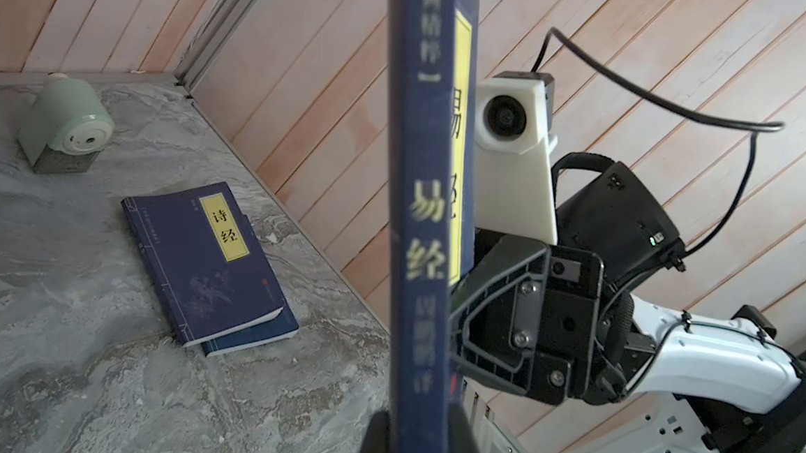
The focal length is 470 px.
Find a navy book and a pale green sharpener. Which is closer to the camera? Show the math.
Navy book: at (212, 273), depth ≈ 55.1 cm
Pale green sharpener: at (68, 122), depth ≈ 47.7 cm
Compare the depths: 47.7 < 55.1
Closer to the camera: pale green sharpener
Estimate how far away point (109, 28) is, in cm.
66.3
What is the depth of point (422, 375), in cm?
6.7
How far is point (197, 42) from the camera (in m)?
0.828
